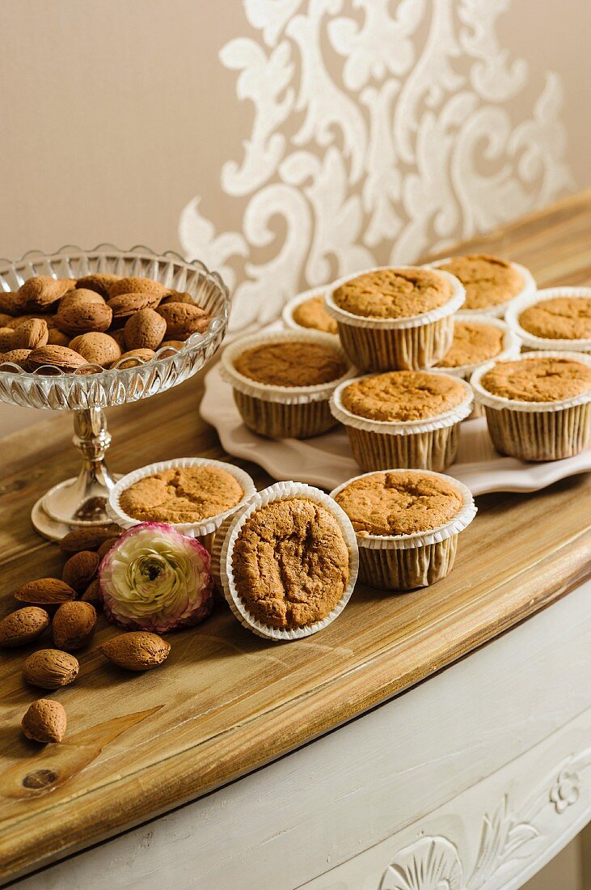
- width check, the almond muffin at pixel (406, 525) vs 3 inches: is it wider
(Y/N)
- N
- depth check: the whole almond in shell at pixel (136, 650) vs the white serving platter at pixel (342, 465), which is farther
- the white serving platter
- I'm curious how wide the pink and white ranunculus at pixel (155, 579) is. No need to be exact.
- 2 inches
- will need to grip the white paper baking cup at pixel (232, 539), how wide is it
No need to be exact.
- 3 inches
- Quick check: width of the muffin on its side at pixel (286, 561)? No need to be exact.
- 3 inches
